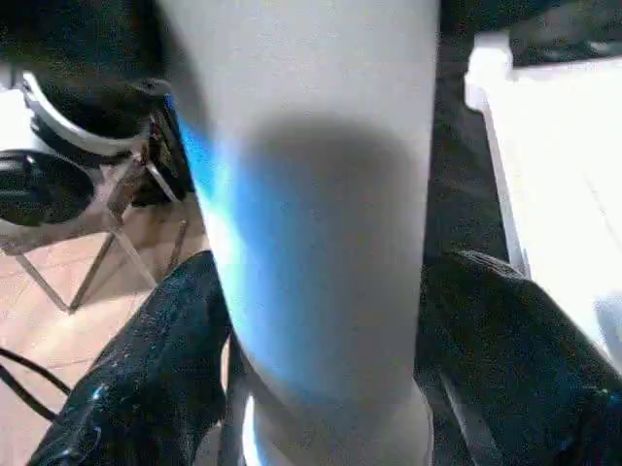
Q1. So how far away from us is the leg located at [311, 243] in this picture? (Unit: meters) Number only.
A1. 0.059

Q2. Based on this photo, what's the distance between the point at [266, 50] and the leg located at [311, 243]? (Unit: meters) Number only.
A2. 0.028

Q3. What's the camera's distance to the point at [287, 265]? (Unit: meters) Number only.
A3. 0.062

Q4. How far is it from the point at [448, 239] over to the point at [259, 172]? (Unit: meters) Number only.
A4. 0.325

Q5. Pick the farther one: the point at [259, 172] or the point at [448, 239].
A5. point at [448, 239]

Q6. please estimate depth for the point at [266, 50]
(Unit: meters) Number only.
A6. 0.047

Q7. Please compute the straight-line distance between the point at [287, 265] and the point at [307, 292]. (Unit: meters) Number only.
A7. 0.006

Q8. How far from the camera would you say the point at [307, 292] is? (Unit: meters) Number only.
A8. 0.064

